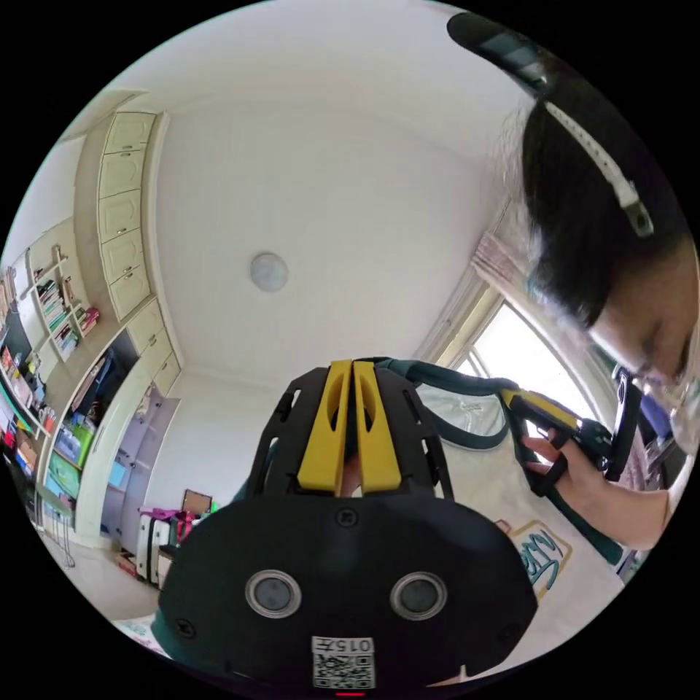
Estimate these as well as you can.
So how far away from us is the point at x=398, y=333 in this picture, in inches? Approx. 118.5 inches.
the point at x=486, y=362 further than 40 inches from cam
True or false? True.
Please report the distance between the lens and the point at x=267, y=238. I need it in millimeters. Approx. 1924 millimeters.
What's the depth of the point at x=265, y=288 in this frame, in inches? Approx. 91.6 inches.
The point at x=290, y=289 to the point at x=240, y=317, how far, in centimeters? Approx. 86.1 centimeters.
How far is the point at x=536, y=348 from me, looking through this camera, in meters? Approx. 1.730 meters.
